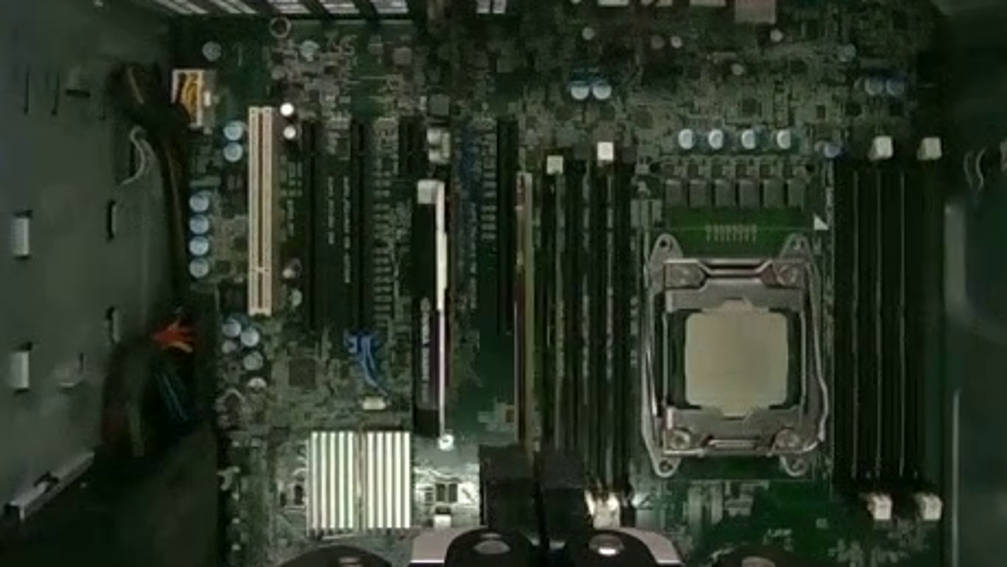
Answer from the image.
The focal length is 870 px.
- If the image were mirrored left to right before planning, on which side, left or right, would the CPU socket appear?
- Left
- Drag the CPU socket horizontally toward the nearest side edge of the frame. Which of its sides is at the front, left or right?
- Right
